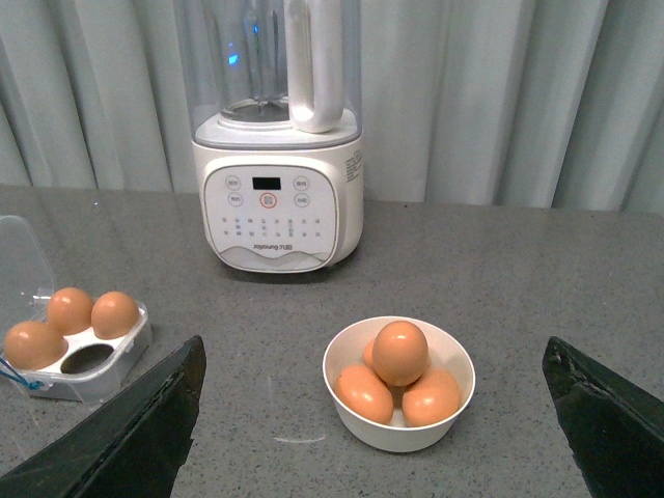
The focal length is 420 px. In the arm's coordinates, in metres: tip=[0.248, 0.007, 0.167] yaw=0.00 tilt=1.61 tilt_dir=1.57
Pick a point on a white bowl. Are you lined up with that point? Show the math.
White bowl: at (399, 432)
Spot straight below the gripper: below the picture
Error right in the picture: about 0.034 m
Error up in the picture: about 0.115 m
Picture right, in the arm's axes = (cos(yaw), sin(yaw)) = (cos(0.00), sin(0.00)) = (1.000, 0.000)
Picture up, in the arm's axes = (-sin(yaw), cos(yaw)) = (0.000, 1.000)
Move = error right * picture right + error up * picture up = 0.034 * (1.000, 0.000) + 0.115 * (0.000, 1.000) = (0.034, 0.115) m
New position = tip + move = (0.248, 0.007) + (0.034, 0.115) = (0.282, 0.122) m
Distance to move = sqrt(0.034^2 + 0.115^2) = 0.120 m
Lined up (within 0.02 m)? 0.120 >= 0.02, so no
